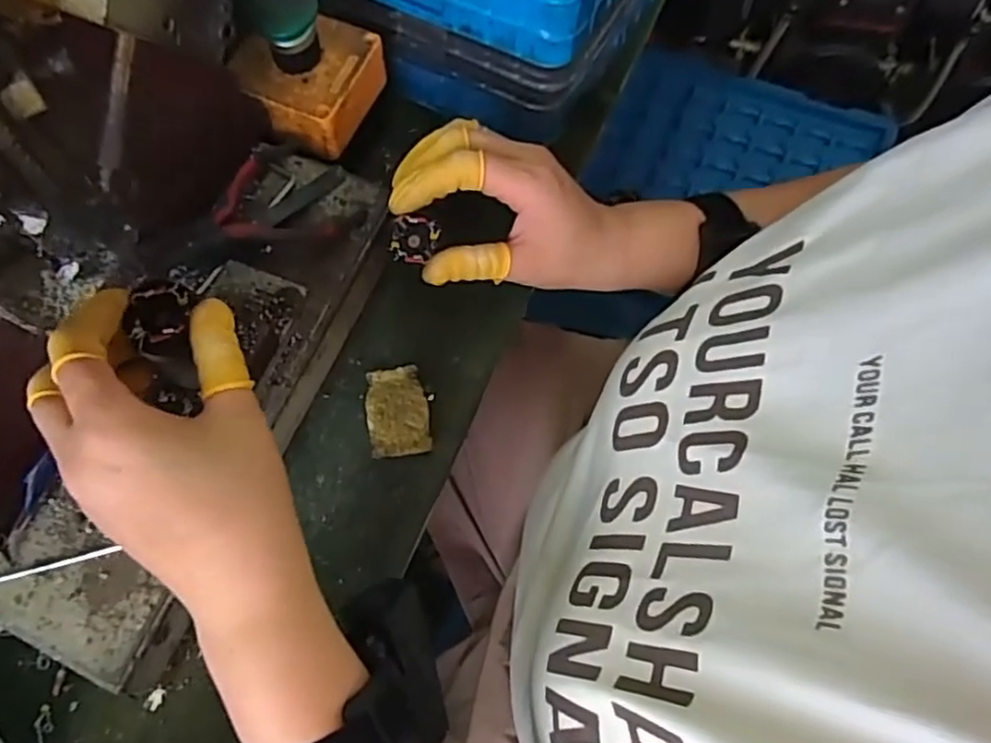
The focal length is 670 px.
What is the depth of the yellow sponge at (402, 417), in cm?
38.7
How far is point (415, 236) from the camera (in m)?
0.358
